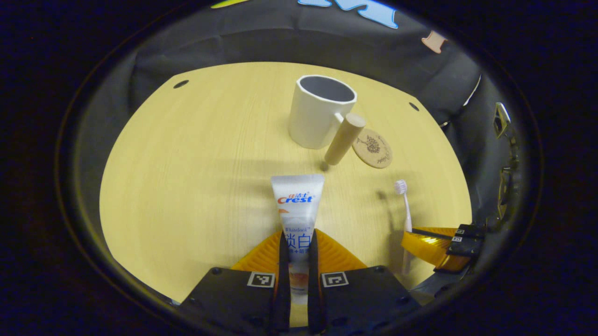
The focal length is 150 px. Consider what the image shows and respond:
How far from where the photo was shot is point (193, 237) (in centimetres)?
13.5

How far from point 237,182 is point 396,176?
0.881 ft

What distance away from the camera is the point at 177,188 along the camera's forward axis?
160mm

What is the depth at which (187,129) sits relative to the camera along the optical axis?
206mm

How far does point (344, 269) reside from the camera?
7.6cm

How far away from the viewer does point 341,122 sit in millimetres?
153

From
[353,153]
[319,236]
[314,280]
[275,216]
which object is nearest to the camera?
[314,280]

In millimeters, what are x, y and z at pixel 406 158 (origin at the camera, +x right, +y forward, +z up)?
(238, 269, 35)

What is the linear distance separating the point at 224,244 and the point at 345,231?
15.5cm

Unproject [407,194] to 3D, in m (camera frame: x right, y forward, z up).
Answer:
(0.203, 0.224, -0.048)

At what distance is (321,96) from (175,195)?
10.87 inches

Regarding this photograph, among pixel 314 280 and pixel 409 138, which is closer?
pixel 314 280

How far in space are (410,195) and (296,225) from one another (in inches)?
9.45

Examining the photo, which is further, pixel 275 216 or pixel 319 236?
pixel 275 216

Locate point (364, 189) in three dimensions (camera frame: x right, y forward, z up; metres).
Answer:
(0.100, 0.212, -0.030)

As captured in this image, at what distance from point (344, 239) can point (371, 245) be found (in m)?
0.048

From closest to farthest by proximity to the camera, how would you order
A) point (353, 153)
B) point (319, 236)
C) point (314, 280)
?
1. point (314, 280)
2. point (319, 236)
3. point (353, 153)

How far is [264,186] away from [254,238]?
0.243ft

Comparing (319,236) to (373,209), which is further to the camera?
(373,209)

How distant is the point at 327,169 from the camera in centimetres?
21.6

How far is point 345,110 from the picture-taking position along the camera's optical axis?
159 mm

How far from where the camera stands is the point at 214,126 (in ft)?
0.710

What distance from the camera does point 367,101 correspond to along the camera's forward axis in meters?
0.348
